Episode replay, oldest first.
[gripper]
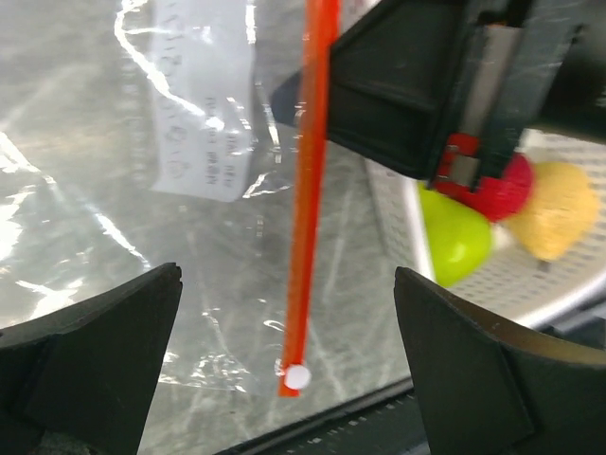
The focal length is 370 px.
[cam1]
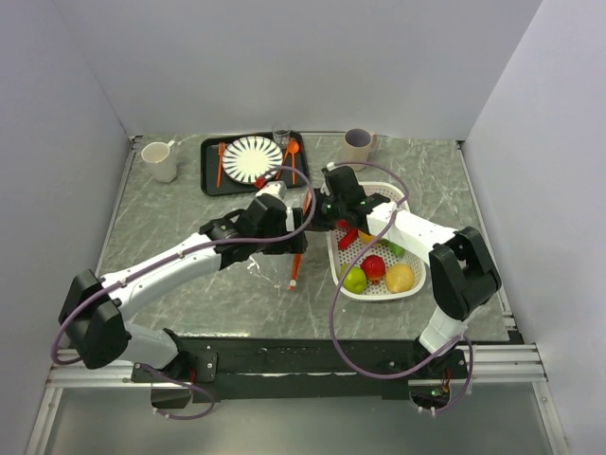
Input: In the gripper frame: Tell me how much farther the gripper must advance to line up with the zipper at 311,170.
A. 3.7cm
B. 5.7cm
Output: A
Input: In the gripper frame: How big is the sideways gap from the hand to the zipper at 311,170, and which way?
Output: right: 0.9cm
